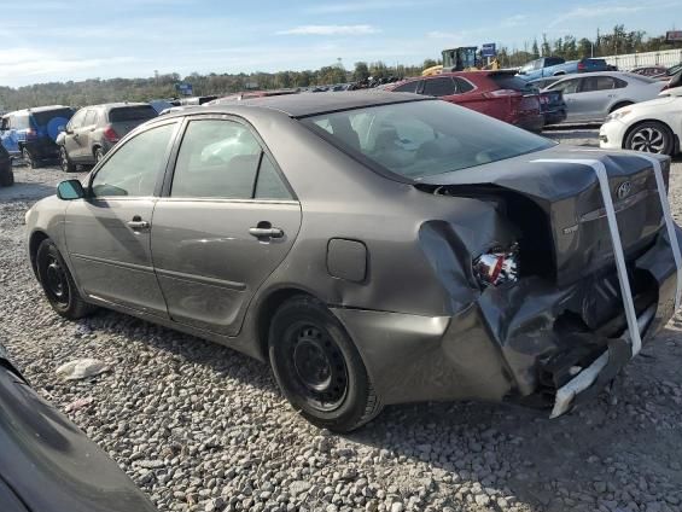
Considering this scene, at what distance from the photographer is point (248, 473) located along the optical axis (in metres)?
2.97

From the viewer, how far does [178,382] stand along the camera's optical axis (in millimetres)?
3935

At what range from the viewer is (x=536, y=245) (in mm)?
2675

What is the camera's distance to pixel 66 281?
503 cm

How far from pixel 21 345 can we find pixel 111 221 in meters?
1.43

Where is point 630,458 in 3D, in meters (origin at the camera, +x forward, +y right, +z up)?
(2.83, 1.29, -0.90)

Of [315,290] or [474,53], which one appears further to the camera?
[474,53]

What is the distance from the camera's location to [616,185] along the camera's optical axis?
2.86 m

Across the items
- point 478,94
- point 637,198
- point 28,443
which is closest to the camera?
point 28,443

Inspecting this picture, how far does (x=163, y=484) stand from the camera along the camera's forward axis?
2973 mm

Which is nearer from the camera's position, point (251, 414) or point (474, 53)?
point (251, 414)

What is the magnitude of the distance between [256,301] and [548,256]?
1.45 m

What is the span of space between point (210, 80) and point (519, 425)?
269ft

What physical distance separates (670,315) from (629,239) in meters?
0.54

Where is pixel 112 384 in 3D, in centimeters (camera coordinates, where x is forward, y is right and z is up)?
(403, -147, -83)

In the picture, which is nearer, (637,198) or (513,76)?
(637,198)

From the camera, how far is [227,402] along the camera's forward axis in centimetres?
363

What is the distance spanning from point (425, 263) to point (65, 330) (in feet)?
11.8

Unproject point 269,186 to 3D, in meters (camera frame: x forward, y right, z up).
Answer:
(3.25, -0.37, 0.36)

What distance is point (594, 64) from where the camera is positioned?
32505 millimetres

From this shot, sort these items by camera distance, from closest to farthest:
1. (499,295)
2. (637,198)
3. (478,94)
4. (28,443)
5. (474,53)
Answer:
(28,443), (499,295), (637,198), (478,94), (474,53)

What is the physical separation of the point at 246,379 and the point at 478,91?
1097 cm

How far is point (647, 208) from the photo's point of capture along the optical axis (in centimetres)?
314
